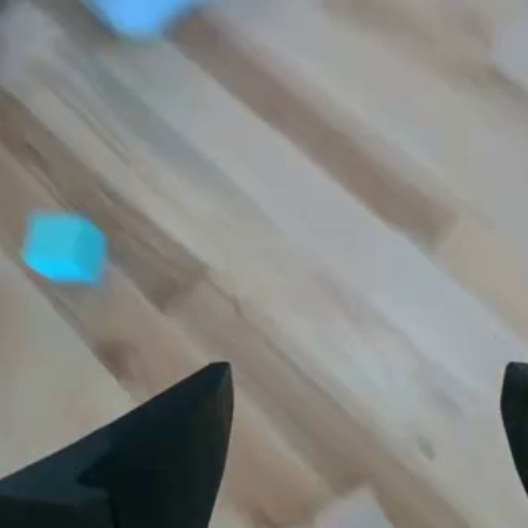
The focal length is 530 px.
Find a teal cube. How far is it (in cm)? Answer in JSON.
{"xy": [66, 246], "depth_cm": 29.4}
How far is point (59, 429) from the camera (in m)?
0.294
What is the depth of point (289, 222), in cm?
32.4
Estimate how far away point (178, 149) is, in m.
0.345
